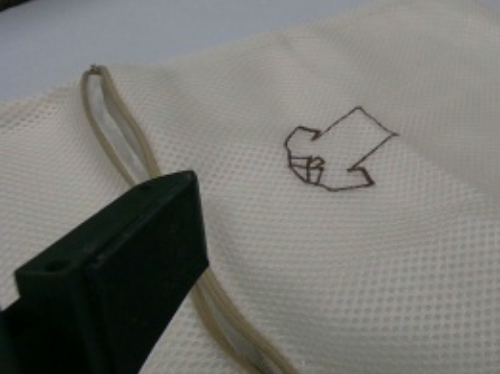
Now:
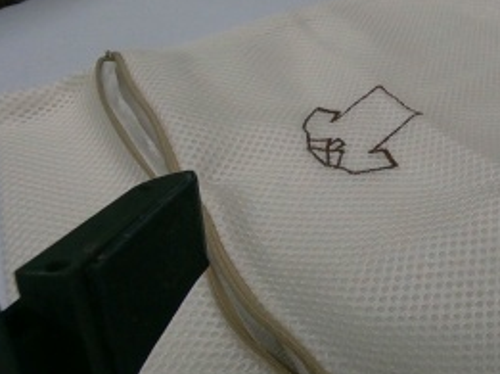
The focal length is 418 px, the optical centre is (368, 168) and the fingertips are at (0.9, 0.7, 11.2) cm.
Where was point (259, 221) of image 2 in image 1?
[241, 235]
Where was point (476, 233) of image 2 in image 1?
[445, 249]
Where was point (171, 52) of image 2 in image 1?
[157, 68]
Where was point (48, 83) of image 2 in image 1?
[31, 94]
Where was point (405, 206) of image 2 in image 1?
[380, 222]
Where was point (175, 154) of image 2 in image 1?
[159, 169]
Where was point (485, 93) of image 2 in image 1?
[458, 116]
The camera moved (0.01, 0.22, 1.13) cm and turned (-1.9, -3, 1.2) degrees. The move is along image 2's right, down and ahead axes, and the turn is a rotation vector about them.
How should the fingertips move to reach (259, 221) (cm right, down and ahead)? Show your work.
In image 1: (241, 235)
Lens distortion: small
Without the rotation = (241, 235) rotated by (1.9, 3, -1.2) degrees = (266, 222)
Parallax in x = 266 - 259 = 7 px, too small to triangulate
Depth by eye ≈ 18.1 cm
Right of the camera = (x - centre x) × depth / focal length = (259 - 368) × 18.1 / 418 = -4.7 cm
Down from the camera = (y - centre y) × depth / focal length = (221 - 168) × 18.1 / 418 = 2.3 cm
Offset = (right, down, depth) - fingertips = (-4.7, 2.3, 18.1) - (0.9, 0.7, 11.2) = (-5.6, 1.6, 6.9) cm
Between the fingers? no
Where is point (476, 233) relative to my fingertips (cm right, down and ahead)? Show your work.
In image 1: (445, 249)
Lens distortion: small
Without the rotation = (445, 249) rotated by (1.9, 3, -1.2) degrees = (469, 234)
Parallax in x = 469 - 476 = -7 px, too small to triangulate
Depth by eye ≈ 16.7 cm
Right of the camera = (x - centre x) × depth / focal length = (476 - 368) × 16.7 / 418 = 4.3 cm
Down from the camera = (y - centre y) × depth / focal length = (233 - 168) × 16.7 / 418 = 2.6 cm
Offset = (right, down, depth) - fingertips = (4.3, 2.6, 16.7) - (0.9, 0.7, 11.2) = (3.4, 1.9, 5.5) cm
Between the fingers? no
